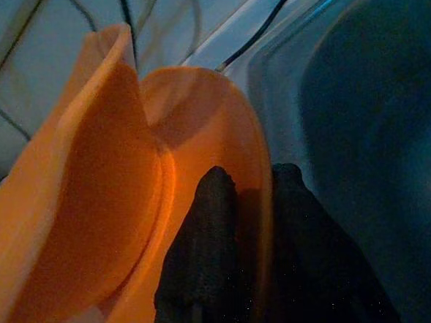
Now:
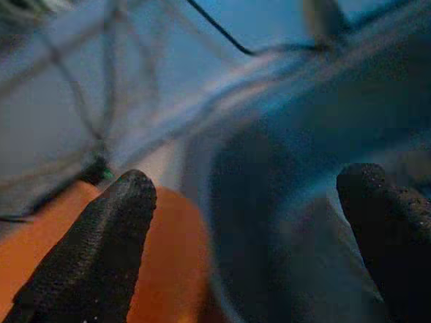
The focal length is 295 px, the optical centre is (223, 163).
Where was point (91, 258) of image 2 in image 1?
on the gripper
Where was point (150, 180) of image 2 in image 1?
on the gripper
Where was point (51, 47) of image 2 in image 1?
out of view
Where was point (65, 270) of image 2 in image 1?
on the gripper
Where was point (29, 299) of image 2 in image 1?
on the gripper
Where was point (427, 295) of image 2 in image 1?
on the gripper
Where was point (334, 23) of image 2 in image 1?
out of view
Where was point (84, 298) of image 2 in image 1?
on the gripper
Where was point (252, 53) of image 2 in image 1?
out of view
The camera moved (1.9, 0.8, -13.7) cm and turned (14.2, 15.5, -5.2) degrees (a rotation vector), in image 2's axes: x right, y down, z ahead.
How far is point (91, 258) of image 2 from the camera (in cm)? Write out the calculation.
Match in image 1: it moves with the camera, so can't triangulate
Depth by eye ~ 6.1 cm
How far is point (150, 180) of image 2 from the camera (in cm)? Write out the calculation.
Match in image 1: it moves with the camera, so can't triangulate
Depth by eye ~ 9.9 cm
